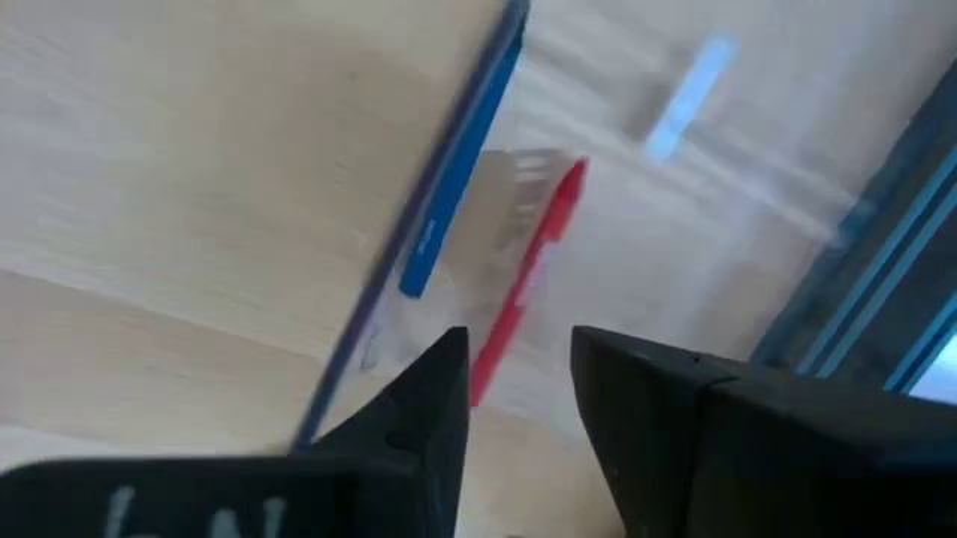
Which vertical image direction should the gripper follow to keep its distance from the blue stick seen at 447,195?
down
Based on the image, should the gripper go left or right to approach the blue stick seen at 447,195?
left
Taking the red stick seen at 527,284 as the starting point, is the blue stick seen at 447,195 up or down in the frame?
up
